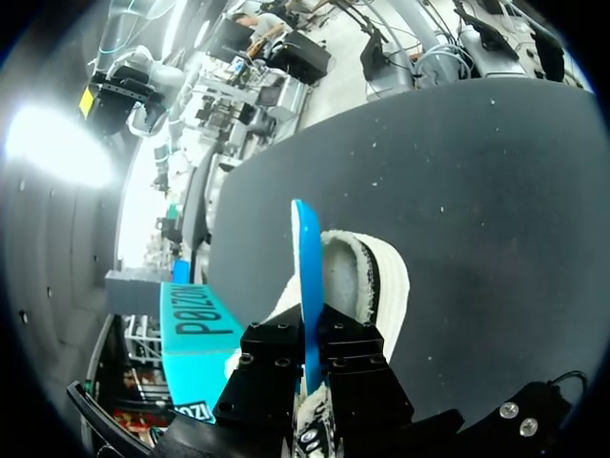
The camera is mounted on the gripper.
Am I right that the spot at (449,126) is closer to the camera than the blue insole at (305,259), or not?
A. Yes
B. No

B

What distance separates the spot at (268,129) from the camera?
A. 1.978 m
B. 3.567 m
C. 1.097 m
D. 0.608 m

A

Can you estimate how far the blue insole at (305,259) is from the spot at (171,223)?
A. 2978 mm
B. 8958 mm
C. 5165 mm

C

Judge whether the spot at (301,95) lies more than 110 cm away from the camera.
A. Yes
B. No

A

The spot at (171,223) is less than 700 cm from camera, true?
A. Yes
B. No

A

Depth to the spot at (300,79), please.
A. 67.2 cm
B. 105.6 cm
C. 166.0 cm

C

